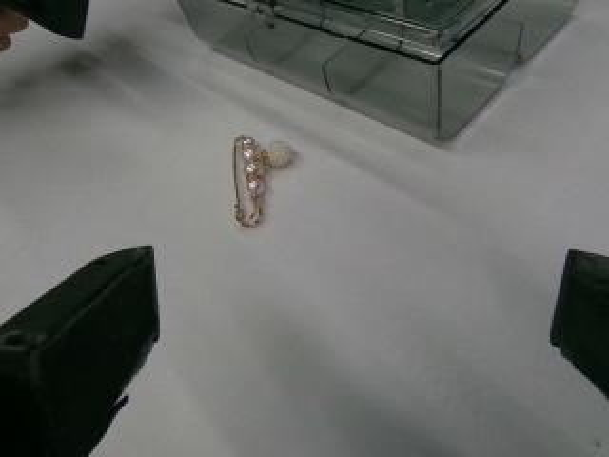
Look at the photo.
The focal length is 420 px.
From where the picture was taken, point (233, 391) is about 5.5 in away.
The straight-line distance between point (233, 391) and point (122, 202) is 4.7 in.
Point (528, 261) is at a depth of 5.4 in.
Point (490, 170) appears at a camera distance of 6.4 in.
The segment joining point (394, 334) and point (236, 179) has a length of 4.1 in.
